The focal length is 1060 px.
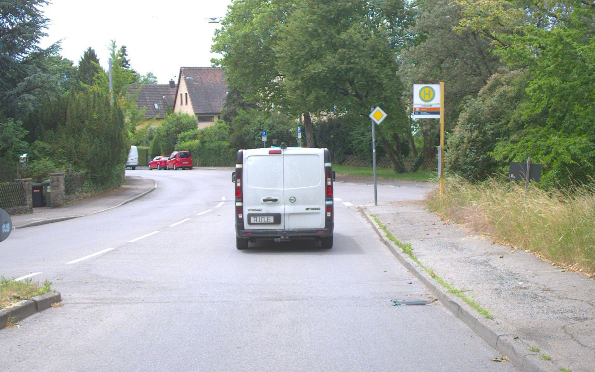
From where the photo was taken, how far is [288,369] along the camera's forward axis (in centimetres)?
817

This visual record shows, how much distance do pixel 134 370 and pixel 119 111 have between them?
130ft

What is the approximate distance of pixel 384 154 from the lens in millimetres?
70323

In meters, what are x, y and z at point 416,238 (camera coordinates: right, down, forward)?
(2.34, 1.09, 20.57)

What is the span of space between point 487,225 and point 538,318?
446 inches

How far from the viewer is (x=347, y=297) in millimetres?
12649

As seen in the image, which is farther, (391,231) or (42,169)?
(42,169)

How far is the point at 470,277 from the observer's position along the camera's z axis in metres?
13.6

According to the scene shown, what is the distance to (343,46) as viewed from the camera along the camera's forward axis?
58675 mm

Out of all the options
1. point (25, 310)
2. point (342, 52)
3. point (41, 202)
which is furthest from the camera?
point (342, 52)

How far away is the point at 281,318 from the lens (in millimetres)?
11036

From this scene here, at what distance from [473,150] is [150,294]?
17.6 m

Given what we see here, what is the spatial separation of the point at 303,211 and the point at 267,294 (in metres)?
6.01

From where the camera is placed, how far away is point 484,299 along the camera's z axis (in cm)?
1132

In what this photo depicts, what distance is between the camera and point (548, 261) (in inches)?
599

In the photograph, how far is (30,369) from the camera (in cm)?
829

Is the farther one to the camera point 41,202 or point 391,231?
point 41,202

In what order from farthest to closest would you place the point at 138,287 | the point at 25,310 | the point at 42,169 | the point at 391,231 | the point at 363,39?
the point at 363,39
the point at 42,169
the point at 391,231
the point at 138,287
the point at 25,310

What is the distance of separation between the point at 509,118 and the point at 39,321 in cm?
2020

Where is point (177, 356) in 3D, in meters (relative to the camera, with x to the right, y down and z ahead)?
(-0.98, 1.43, 8.80)

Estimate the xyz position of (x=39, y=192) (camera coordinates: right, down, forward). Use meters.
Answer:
(-8.89, 0.33, 36.88)

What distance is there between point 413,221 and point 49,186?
20880 mm

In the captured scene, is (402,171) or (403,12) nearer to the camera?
(403,12)
